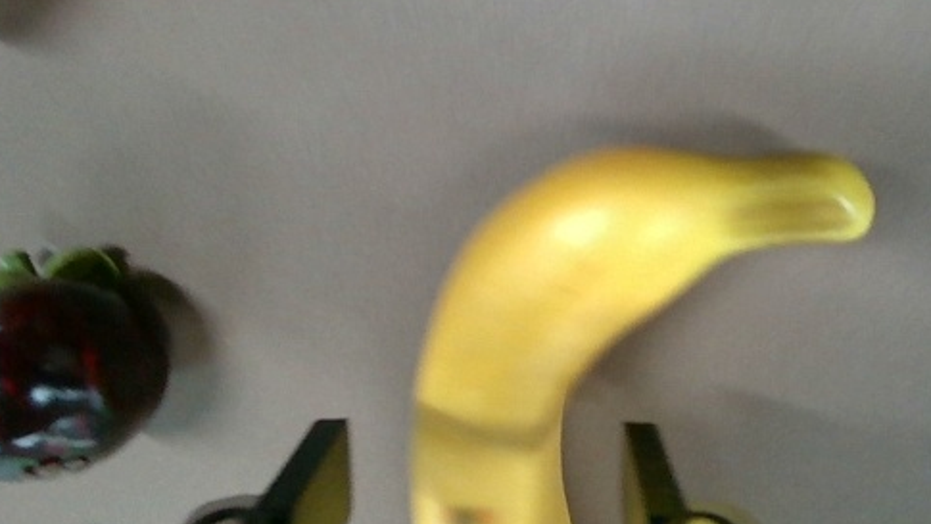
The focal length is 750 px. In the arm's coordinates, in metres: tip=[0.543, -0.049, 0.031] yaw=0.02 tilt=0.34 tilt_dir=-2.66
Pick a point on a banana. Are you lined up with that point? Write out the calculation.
Banana: pixel (563, 288)
Going straight down, the gripper lands at: (483, 483)
Error right in the picture ≈ 0.018 m
Error up in the picture ≈ 0.048 m
Picture right, in the arm's axes = (cos(yaw), sin(yaw)) = (cos(0.02), sin(0.02)) = (1.000, 0.020)
Picture up, in the arm's axes = (-sin(yaw), cos(yaw)) = (-0.020, 1.000)
Move = error right × picture right + error up × picture up = 0.018 × (1.000, 0.020) + 0.048 × (-0.020, 1.000) = (0.017, 0.048) m
Goal = tip + move = (0.543, -0.049) + (0.017, 0.048) = (0.560, -0.001) m
Distance to move = √(0.017² + 0.048²) = 0.051 m
Lined up (within 0.02 m)? 0.051 ≥ 0.02, so no
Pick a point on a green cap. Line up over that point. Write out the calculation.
Green cap: pixel (87, 267)
Going straight down, the gripper lands at: (483, 483)
Error right in the picture ≈ -0.139 m
Error up in the picture ≈ 0.030 m
Picture right, in the arm's axes = (cos(yaw), sin(yaw)) = (cos(0.02), sin(0.02)) = (1.000, 0.020)
Picture up, in the arm's axes = (-sin(yaw), cos(yaw)) = (-0.020, 1.000)
Move = error right × picture right + error up × picture up = -0.139 × (1.000, 0.020) + 0.030 × (-0.020, 1.000) = (-0.140, 0.027) m
Goal = tip + move = (0.543, -0.049) + (-0.140, 0.027) = (0.403, -0.022) m
Distance to move = √((-0.140)² + 0.027²) = 0.143 m
Already lined up (within 0.02 m)? 0.143 ≥ 0.02, so no
